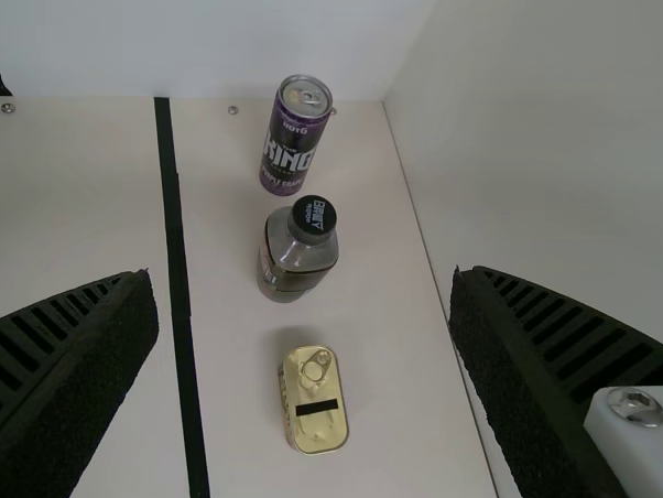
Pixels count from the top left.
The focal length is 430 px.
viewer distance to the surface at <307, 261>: 0.387m
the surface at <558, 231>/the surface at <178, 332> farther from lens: The surface at <178, 332>
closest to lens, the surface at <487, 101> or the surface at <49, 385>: The surface at <49, 385>
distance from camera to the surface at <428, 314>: 0.539m
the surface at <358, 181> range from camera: 0.588m
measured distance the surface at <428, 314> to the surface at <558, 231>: 0.203m
